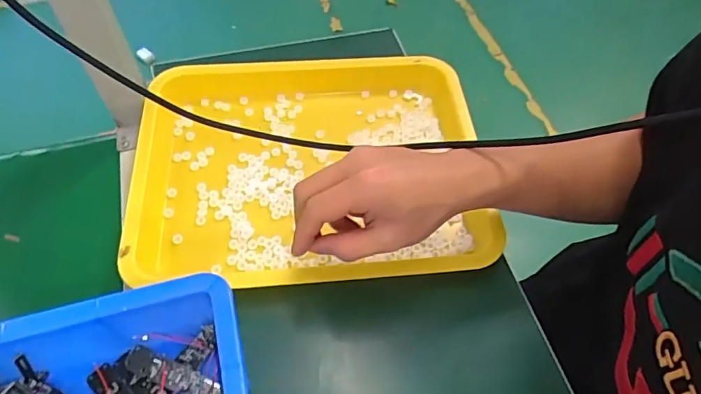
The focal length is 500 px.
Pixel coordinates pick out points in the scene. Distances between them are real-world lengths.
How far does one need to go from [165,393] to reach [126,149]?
10.11 inches

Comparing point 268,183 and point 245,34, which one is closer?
point 268,183

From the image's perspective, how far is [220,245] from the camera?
0.448 metres

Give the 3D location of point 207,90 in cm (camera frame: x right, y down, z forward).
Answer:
(-15.5, -11.6, 53.9)

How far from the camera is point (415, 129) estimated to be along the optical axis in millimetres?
537

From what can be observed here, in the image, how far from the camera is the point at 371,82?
0.559m

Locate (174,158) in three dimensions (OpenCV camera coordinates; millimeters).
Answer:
(-178, -38, 501)

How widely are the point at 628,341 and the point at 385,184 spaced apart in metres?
0.213

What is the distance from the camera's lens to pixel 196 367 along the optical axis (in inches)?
15.06

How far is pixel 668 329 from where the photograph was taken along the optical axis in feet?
1.006

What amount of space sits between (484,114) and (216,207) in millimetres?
1376

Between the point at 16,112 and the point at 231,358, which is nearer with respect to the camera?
the point at 231,358

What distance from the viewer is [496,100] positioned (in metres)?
1.705

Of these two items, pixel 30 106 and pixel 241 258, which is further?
pixel 30 106

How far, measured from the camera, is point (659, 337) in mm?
313

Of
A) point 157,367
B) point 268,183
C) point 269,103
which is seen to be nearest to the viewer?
point 157,367

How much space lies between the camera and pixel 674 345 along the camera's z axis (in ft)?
0.985

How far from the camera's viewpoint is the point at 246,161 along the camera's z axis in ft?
1.637

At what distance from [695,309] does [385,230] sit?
0.185m

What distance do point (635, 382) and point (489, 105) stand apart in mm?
1460

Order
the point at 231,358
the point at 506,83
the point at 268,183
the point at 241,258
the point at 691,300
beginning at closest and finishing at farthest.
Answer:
the point at 691,300 < the point at 231,358 < the point at 241,258 < the point at 268,183 < the point at 506,83

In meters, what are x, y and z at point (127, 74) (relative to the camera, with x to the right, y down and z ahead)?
(-0.217, -0.119, 0.481)

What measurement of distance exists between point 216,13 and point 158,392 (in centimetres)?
170.6
